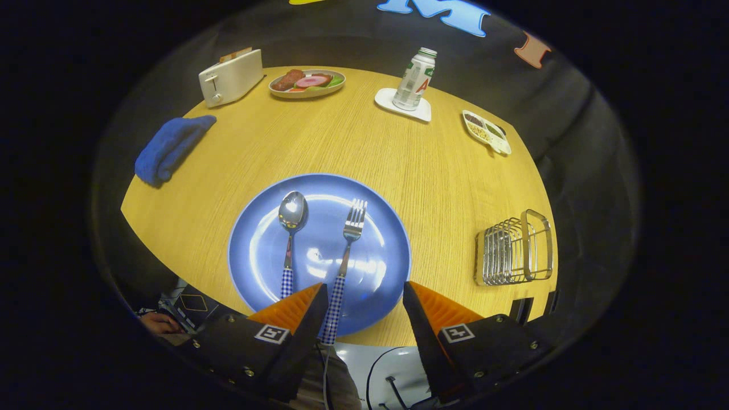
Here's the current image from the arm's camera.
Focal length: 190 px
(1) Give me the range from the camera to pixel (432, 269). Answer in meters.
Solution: 0.224 m from the camera.
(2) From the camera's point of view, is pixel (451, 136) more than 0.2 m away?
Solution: Yes
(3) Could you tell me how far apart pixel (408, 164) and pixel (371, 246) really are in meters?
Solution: Around 0.170 m, point to point.
